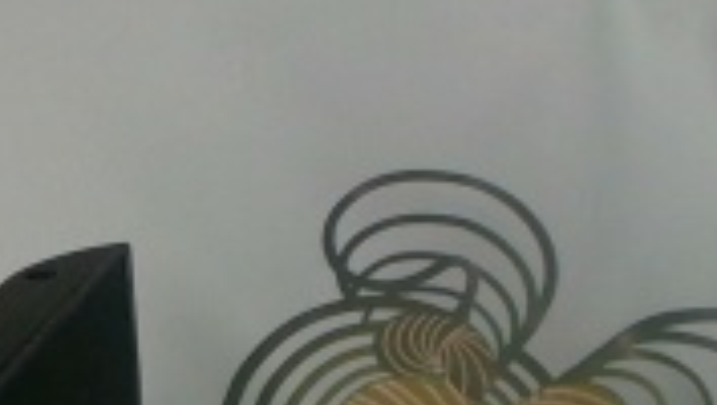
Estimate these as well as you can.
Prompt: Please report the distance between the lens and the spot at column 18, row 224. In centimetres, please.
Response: 13.0 centimeters

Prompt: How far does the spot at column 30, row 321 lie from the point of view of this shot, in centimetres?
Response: 7.4 centimeters

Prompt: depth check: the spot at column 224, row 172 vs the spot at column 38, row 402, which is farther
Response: The spot at column 224, row 172

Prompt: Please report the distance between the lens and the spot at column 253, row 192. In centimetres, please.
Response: 13.1 centimeters

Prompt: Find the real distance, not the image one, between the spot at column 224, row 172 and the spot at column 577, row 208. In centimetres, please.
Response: 5.2 centimeters

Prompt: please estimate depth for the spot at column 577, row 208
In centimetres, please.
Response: 12.7 centimeters

